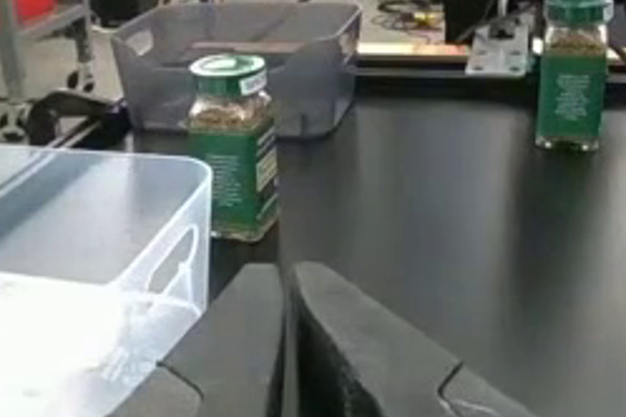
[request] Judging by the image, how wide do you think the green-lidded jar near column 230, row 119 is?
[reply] ~5.2 cm
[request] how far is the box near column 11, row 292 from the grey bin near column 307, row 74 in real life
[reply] ~28.8 cm
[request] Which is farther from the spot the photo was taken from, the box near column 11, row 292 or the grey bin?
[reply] the grey bin
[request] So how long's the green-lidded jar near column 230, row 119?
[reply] ~11.0 cm
